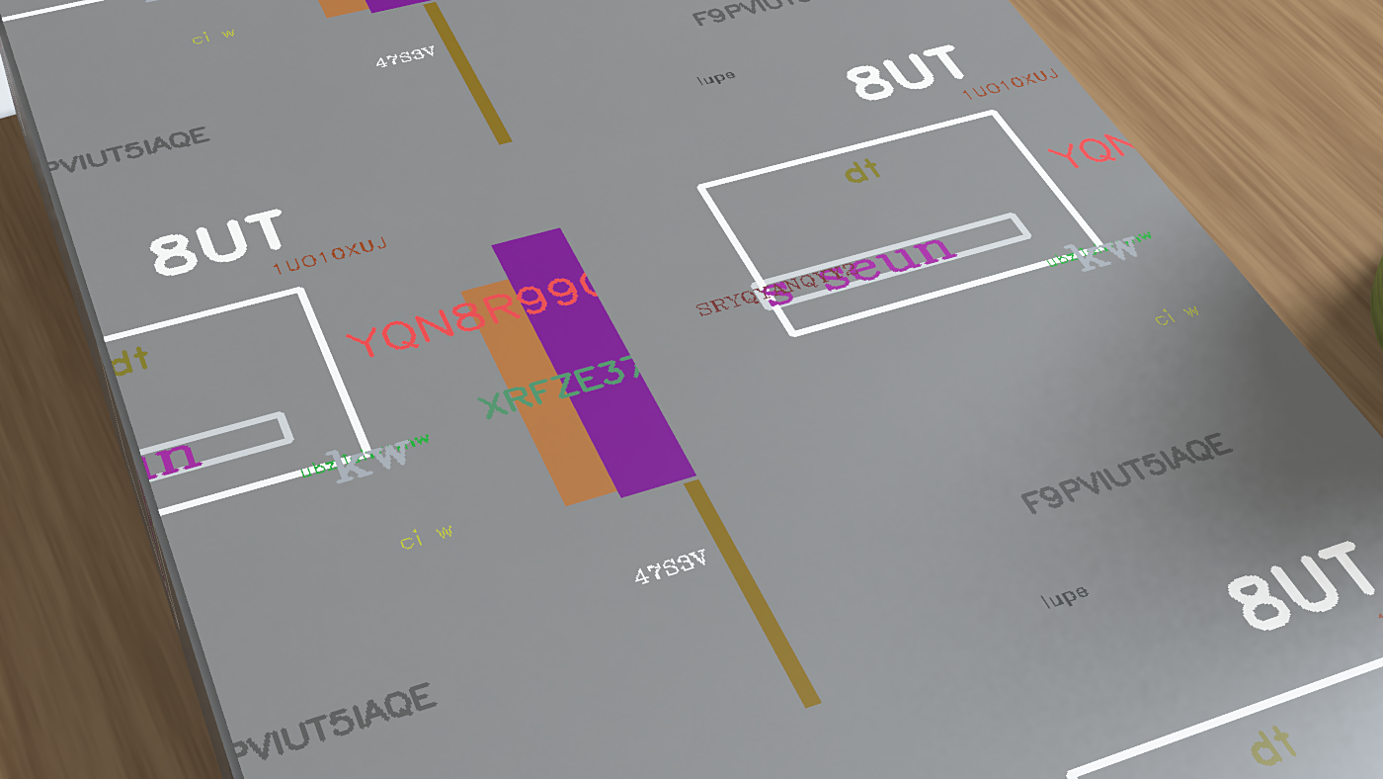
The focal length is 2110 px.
Input: Distance of the point at (1028, 9) from the lens? [metres]
Output: 0.391 m
Input: From this vantage point, how far off is the point at (755, 713)? [metres]
Output: 0.241 m
Input: From this vantage point, how far off is the point at (854, 360)? [metres]
Output: 0.280 m
Input: Which object lies further away from the lens, the point at (1117, 227) or the point at (921, 768)?
Output: the point at (1117, 227)
